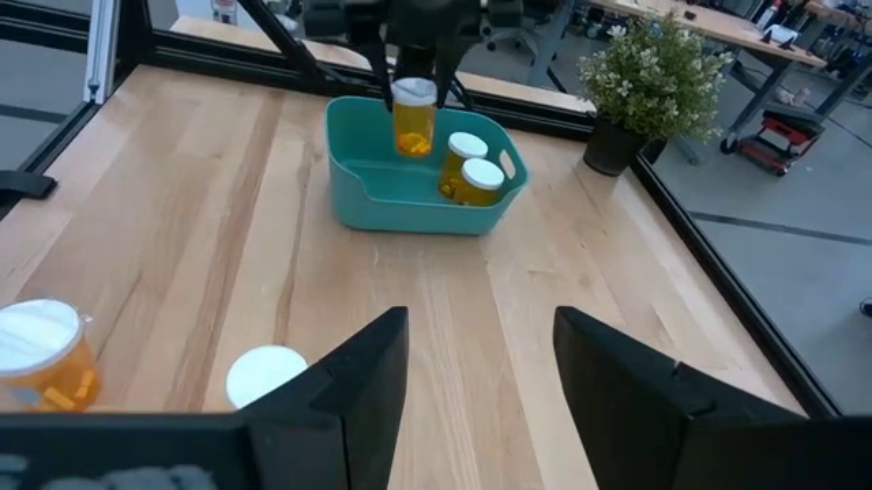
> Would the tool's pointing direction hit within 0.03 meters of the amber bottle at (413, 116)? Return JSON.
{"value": false}
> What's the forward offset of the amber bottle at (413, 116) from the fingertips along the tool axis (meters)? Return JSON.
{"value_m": 0.332}
